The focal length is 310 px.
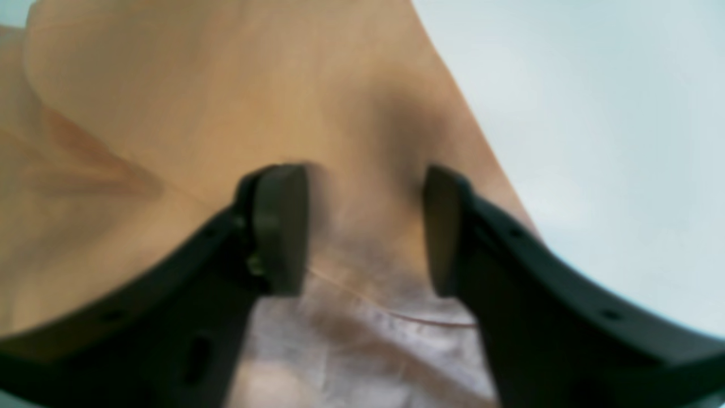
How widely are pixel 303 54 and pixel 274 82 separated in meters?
0.017

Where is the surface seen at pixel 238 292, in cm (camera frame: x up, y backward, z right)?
(-2.4, -8.3, -3.3)

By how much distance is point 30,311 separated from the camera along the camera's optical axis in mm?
142

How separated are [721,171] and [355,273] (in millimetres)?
140

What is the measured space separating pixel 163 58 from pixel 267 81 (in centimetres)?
5.3

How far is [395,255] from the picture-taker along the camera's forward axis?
0.122 meters

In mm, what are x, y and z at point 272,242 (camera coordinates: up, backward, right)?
(-10, -82, -24)

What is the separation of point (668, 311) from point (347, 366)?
119 mm

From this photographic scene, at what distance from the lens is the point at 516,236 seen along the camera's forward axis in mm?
77

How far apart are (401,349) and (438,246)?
0.048 meters

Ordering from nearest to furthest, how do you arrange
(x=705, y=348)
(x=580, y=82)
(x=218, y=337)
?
(x=705, y=348)
(x=218, y=337)
(x=580, y=82)

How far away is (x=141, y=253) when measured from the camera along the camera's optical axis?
13.8 centimetres

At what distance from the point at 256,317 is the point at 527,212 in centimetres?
11.6

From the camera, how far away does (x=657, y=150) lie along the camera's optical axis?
114 mm

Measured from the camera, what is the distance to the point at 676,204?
0.367 feet

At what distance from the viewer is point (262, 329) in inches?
5.02

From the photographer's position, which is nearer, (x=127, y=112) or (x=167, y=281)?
(x=167, y=281)

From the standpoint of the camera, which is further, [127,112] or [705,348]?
[127,112]

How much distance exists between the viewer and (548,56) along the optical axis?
0.397 ft

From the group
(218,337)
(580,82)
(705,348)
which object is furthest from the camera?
(580,82)

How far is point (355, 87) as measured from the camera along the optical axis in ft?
0.427

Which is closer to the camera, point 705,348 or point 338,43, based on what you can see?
point 705,348

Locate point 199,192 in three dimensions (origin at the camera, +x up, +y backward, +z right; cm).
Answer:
(0.5, -13.6, -7.2)
